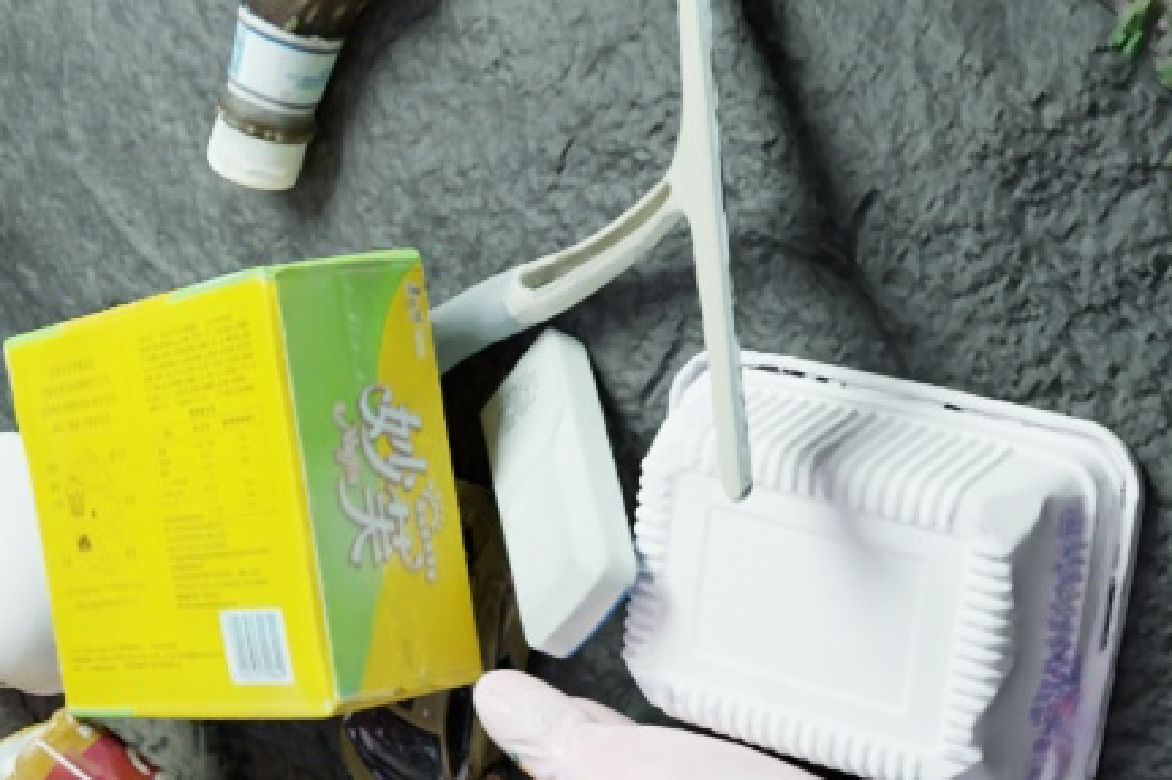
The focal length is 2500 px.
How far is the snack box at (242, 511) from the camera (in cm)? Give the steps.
Endpoints: (242, 270), (311, 719)
Actual size ≈ 17.1 cm
Size in pixels = √((311 − 242)² + (719 − 270)²) = 454 px
Distance from the camera = focal length × actual size / size in pixels = 2500 × 17.1 / 454 = 94.2 cm
